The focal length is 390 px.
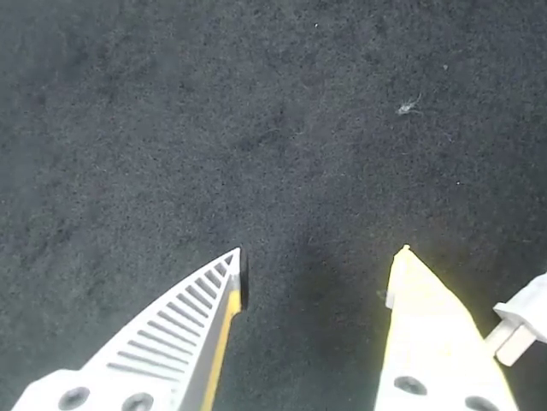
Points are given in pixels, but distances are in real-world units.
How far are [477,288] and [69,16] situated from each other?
21.3 cm

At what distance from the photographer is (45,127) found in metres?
0.17

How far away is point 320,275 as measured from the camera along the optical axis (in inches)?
6.36

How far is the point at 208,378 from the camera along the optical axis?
89 millimetres

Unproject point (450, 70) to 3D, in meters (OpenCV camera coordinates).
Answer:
(0.079, -0.055, 0.166)

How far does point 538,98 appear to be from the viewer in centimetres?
16.3

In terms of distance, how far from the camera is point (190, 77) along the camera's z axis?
6.82 inches

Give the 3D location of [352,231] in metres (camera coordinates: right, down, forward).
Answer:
(0.037, 0.013, 0.162)

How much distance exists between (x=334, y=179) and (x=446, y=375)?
0.10 meters

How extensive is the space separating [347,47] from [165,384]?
150mm

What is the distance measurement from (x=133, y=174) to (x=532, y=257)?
0.17 metres

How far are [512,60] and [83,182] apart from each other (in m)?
0.19

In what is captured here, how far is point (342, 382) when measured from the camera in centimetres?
15.7

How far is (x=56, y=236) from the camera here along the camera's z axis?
17.0cm

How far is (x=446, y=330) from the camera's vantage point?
0.09 m

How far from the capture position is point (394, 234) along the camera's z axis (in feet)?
0.53

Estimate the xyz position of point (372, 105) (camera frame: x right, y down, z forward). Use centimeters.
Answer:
(4.6, -4.0, 16.7)

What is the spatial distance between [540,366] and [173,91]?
0.624 feet
